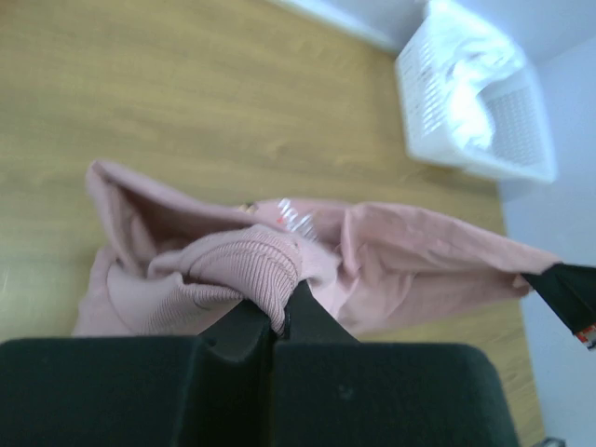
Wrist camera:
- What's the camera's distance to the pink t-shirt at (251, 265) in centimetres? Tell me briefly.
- The camera is 10.6 centimeters from the pink t-shirt at (251, 265).
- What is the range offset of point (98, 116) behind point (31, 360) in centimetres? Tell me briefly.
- Estimated 31.3 centimeters.
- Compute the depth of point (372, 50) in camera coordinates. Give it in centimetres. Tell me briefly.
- Somewhere near 62.2 centimeters.
